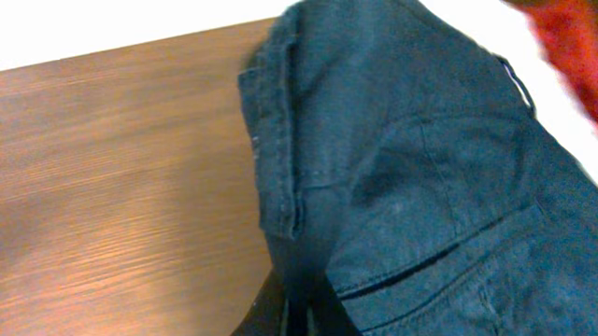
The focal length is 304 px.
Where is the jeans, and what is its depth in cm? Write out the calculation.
Position in the image: (410, 159)
Edge pixels: (255, 168), (580, 168)
Size in pixels = 580 - 255 = 325 px
Physical size: about 29.2 cm
Depth = focal length * physical size / size in pixels = 304 * 29.2 / 325 = 27.3 cm
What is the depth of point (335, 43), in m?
0.308
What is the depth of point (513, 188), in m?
0.263
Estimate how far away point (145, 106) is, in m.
0.311
